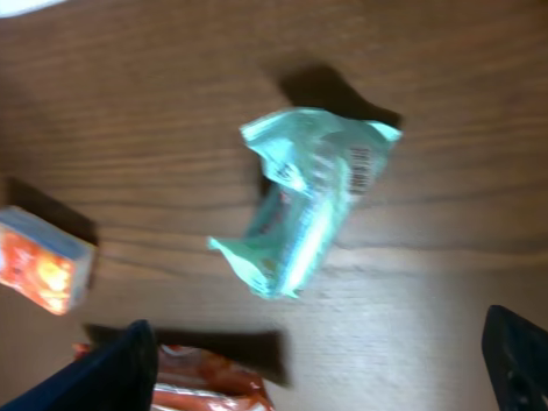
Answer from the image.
If a crop box centered on the green packet located at (321,150) were slid until it was centered on the orange packet located at (35,257), would it slide left or right?
Answer: left
Which of the image's two halves, right or left, should you print if you want the orange packet located at (35,257) in the print?
Answer: left
